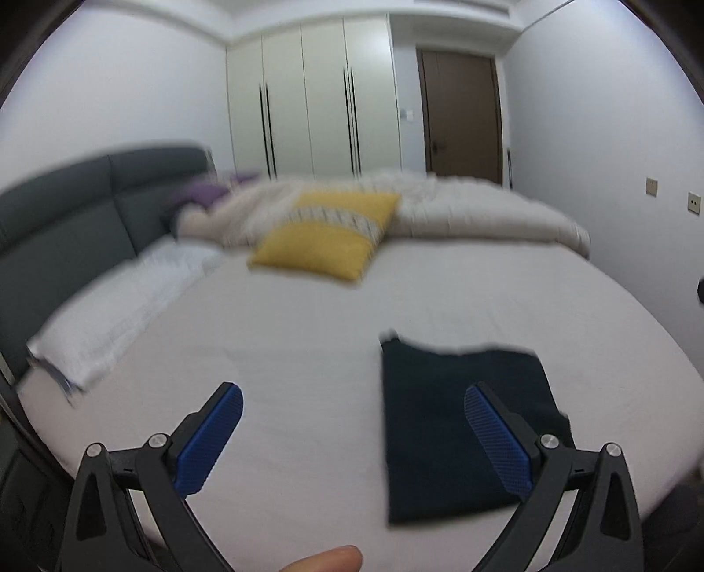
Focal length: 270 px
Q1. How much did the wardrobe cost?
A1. The photo can't tell us.

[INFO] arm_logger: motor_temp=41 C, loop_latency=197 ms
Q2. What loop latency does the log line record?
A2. 197 ms

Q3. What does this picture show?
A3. A bedroom seen past an open gripper, with a dark folded cloth, cushions and a bunched-up duvet on a pale bed, and a wardrobe and brown door behind.

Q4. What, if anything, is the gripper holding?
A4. The gripper is open and isn't holding anything.

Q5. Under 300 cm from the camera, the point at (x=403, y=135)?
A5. Yes.

